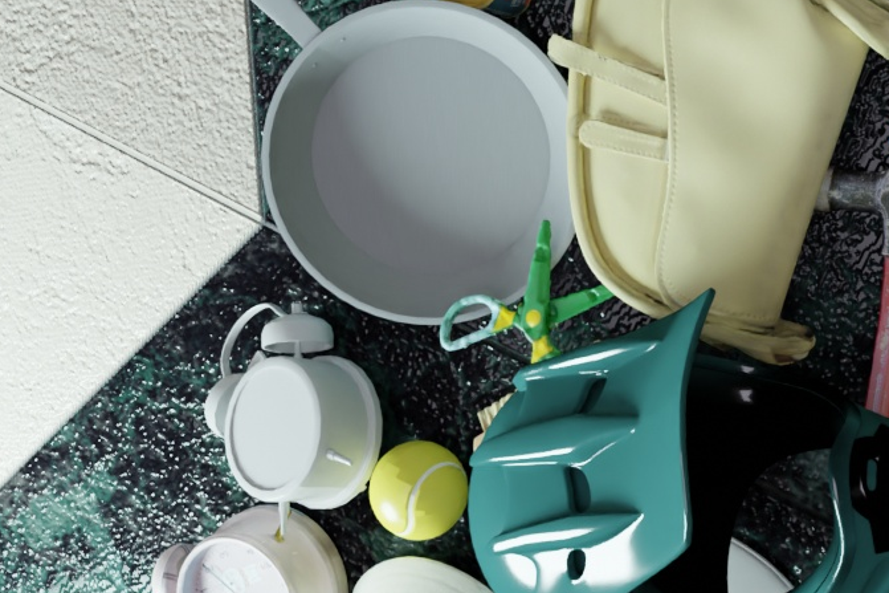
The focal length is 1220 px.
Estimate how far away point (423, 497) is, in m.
0.77
